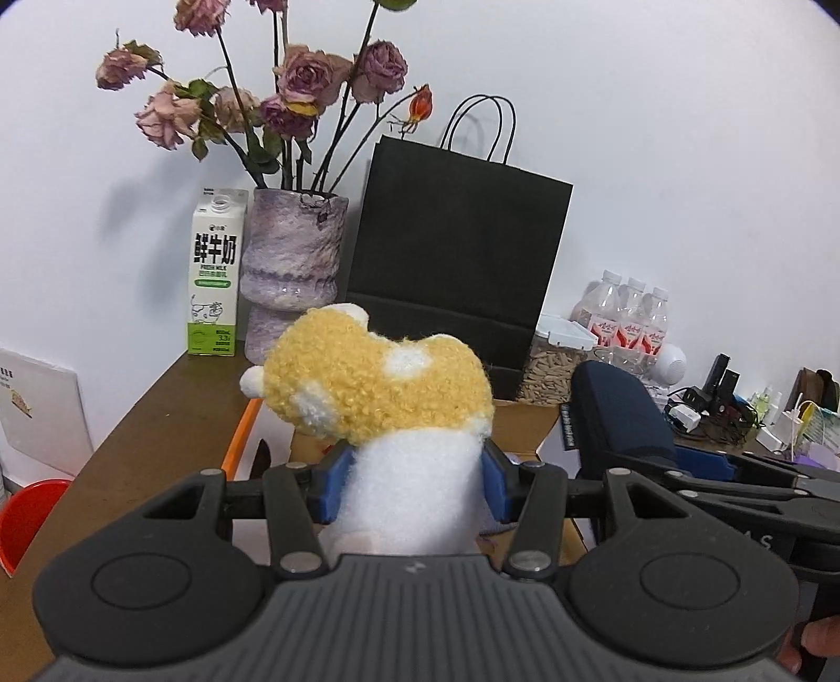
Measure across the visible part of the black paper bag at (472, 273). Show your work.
True size: about 25.3 cm
Endpoints: (355, 243), (545, 292)
Size in pixels = sqrt((545 - 355)^2 + (292 - 243)^2) = 196 px
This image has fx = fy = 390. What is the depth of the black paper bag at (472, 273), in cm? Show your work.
Distance = focal length * true size / size in pixels = 390 * 25.3 / 196 = 50.3 cm
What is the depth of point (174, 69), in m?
0.42
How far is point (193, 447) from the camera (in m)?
0.34
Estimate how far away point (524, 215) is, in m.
0.46
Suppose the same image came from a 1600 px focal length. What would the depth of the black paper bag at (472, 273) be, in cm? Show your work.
Distance = focal length * true size / size in pixels = 1600 * 25.3 / 196 = 206.5 cm
